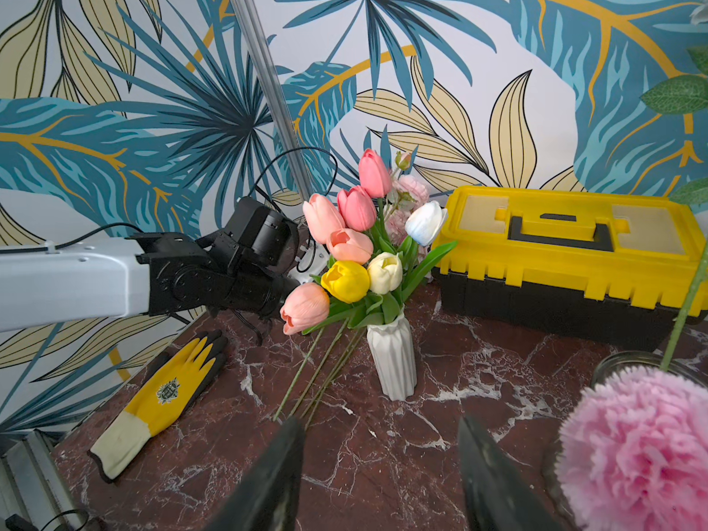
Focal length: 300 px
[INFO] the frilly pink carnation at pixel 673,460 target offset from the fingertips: Right 4.2 inches; down 1.0 inches; forward 0.3 inches
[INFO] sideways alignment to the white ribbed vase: Right 0.5 inches
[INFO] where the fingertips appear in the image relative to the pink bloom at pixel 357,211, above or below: Below
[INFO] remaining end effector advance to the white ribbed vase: 9.5 inches
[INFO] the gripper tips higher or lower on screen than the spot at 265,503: Higher
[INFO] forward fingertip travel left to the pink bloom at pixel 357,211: 8.8 inches
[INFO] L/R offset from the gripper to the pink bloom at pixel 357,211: Left 0.9 inches
